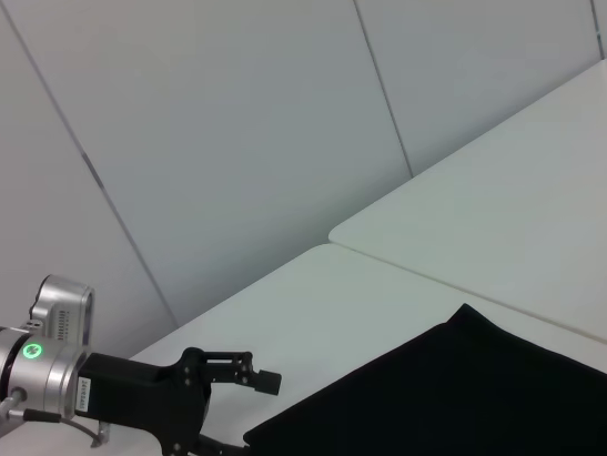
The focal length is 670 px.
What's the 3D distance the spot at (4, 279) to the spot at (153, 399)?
0.361 metres
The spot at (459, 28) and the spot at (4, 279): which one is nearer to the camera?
The spot at (4, 279)
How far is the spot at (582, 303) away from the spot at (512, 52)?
0.548 metres
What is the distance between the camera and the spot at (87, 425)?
0.685 metres
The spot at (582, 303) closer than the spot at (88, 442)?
Yep
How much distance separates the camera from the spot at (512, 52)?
0.995 metres
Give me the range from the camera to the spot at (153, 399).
0.504 metres
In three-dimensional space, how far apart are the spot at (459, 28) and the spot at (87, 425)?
0.700 metres
